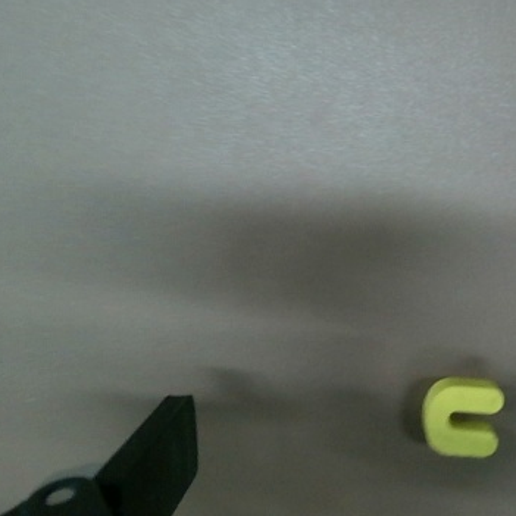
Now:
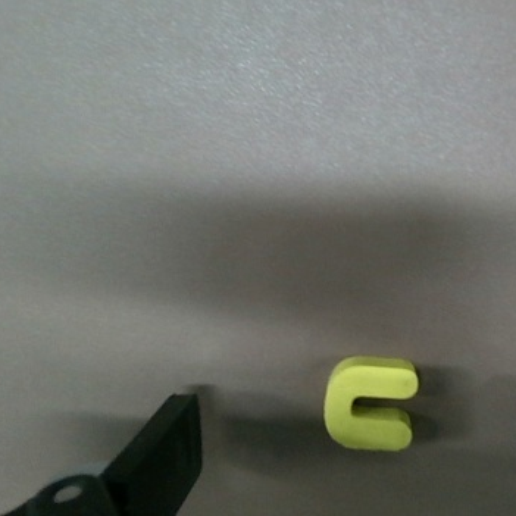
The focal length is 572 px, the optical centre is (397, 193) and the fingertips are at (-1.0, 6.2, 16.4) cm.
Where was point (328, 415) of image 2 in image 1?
[428, 426]
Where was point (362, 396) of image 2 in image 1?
[457, 411]
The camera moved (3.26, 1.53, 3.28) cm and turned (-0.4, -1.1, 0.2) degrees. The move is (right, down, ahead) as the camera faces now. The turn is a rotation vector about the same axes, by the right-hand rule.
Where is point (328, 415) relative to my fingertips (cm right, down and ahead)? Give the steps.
Match in image 1: (428, 426)
Lens distortion: small
With the camera's turn undone = (428, 426) rotated by (0.4, 1.1, -0.2) degrees = (440, 422)
Disparity in x = 440 - 328 = 112 px
Pixels from centre = 440 - 397 = 43 px
Depth = (focal length × move right - pixels from centre × move ahead) / disparity = (572 × 3.26 - 43 × 3.28) / 112 = (1864.72 - 141.04) / 112 = 1723.68 / 112 = 15.4 cm
Right of the camera = (x - centre x) × depth / focal length = (328 - 397) × 15.4 / 572 = -1.9 cm
Down from the camera = (y - centre y) × depth / focal length = (415 - 193) × 15.4 / 572 = 6.0 cm
From the fingertips = (right, down, depth) - fingertips = (-1.9, 6.0, 15.4) - (-1.0, 6.2, 16.4) = (-0.9, -0.2, -1.0) cm
Would closing now pinch that exact spot? yes
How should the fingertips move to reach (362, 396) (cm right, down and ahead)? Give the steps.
Match in image 1: (457, 411)
Lens distortion: small
With the camera's turn undone = (457, 411) rotated by (0.4, 1.1, -0.2) degrees = (469, 407)
Disparity in x = 469 - 362 = 107 px
Pixels from centre = 469 - 397 = 72 px
Depth = (focal length × move right - pixels from centre × move ahead) / disparity = (572 × 3.26 - 72 × 3.28) / 107 = (1864.72 - 236.16) / 107 = 1628.56 / 107 = 15.2 cm
Right of the camera = (x - centre x) × depth / focal length = (362 - 397) × 15.2 / 572 = -0.9 cm
Down from the camera = (y - centre y) × depth / focal length = (396 - 193) × 15.2 / 572 = 5.4 cm
From the fingertips = (right, down, depth) - fingertips = (-0.9, 5.4, 15.2) - (-1.0, 6.2, 16.4) = (0.1, -0.8, -1.2) cm
Would closing now pinch that exact spot? yes
